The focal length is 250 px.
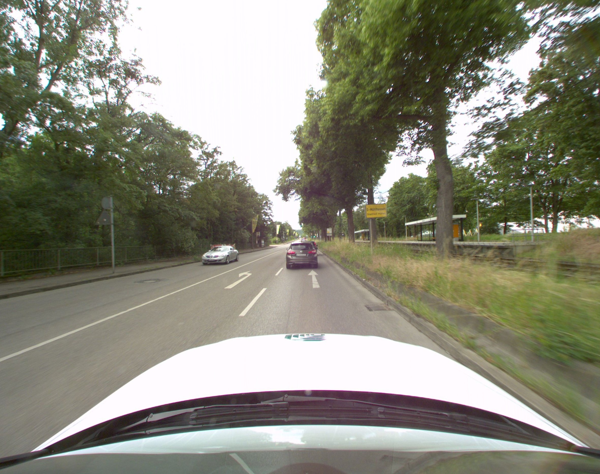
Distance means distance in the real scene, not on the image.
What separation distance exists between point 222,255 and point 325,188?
39.1 ft

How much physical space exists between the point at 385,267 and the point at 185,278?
8489 millimetres

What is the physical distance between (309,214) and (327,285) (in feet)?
111

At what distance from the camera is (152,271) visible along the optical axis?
13.7m

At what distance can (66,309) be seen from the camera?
5901 mm

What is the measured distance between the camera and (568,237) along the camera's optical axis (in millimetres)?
14870

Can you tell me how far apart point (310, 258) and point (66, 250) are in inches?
476

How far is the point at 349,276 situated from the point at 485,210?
27874 mm

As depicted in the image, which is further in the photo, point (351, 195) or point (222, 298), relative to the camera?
point (351, 195)

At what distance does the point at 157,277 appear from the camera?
1108 centimetres

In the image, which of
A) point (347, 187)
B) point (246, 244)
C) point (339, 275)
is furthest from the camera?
point (246, 244)

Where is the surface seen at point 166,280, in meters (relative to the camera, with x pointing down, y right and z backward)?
(1.81, -5.66, -10.47)

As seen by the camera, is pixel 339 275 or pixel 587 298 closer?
pixel 587 298

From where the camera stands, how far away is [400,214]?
47433mm

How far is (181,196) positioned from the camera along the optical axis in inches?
829

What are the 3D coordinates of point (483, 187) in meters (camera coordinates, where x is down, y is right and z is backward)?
(-5.40, 20.24, -27.21)

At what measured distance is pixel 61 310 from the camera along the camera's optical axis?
5981mm

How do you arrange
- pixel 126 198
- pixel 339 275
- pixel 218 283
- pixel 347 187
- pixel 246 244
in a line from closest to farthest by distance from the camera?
pixel 218 283, pixel 339 275, pixel 126 198, pixel 347 187, pixel 246 244

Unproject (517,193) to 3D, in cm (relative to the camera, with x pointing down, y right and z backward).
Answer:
(-408, 2077, -2345)

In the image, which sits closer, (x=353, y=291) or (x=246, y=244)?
(x=353, y=291)

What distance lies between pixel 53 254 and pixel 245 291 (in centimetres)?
1193

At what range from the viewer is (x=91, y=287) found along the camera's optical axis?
9.03m

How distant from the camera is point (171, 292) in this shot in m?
7.85
